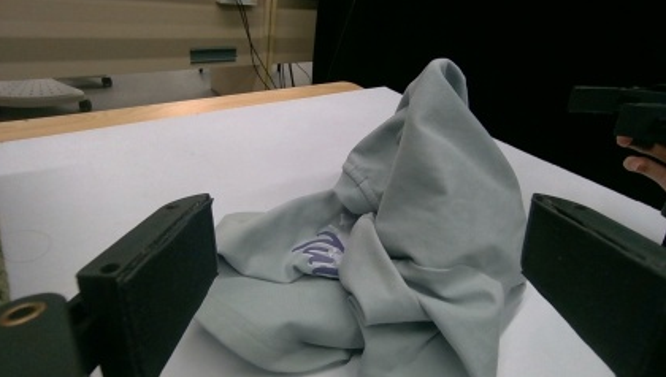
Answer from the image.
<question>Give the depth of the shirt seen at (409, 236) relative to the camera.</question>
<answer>I'd estimate 0.22 m.</answer>
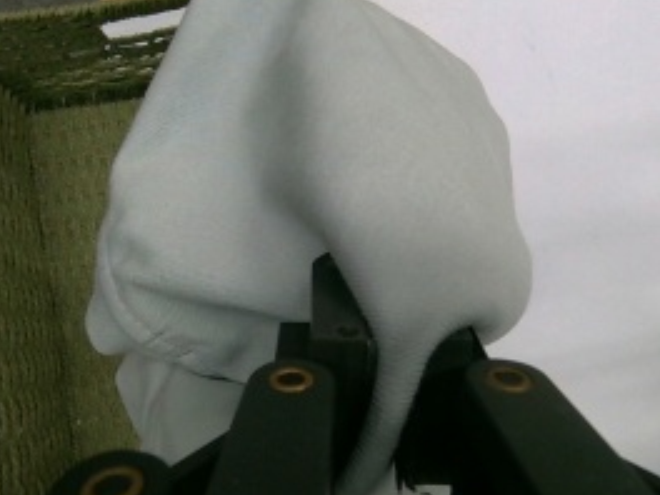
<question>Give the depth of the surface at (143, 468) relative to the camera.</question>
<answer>I'd estimate 0.06 m.</answer>
